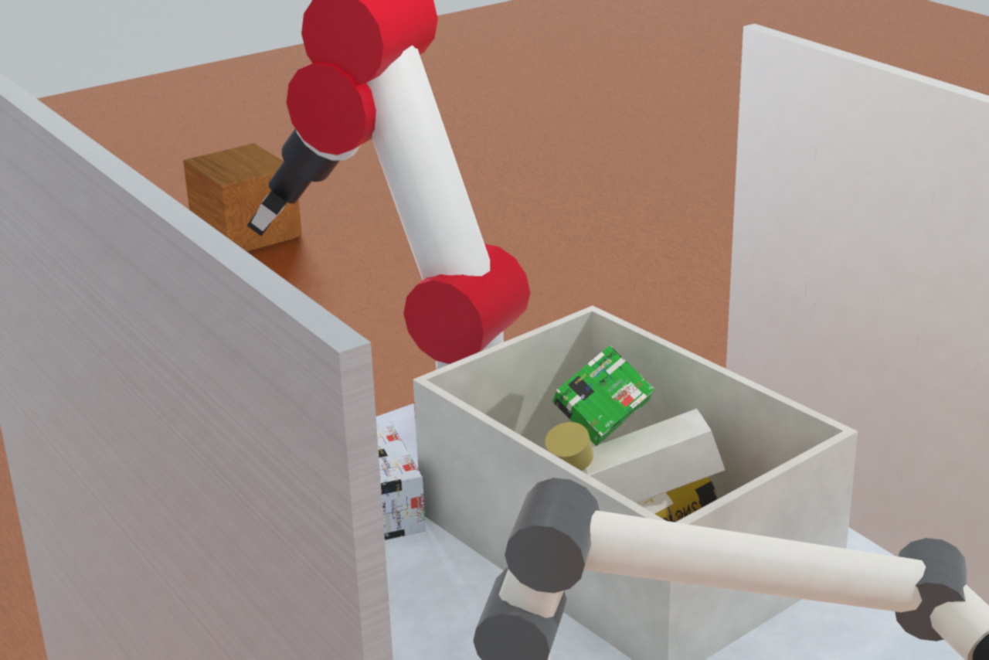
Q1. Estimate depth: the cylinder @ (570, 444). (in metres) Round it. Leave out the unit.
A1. 1.6

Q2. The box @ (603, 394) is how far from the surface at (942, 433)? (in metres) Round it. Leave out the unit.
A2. 0.5

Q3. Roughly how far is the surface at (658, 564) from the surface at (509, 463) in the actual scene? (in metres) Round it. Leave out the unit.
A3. 0.4

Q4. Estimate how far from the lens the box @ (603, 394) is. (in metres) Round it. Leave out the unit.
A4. 1.6

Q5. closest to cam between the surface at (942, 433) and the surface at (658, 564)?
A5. surface at (658, 564)

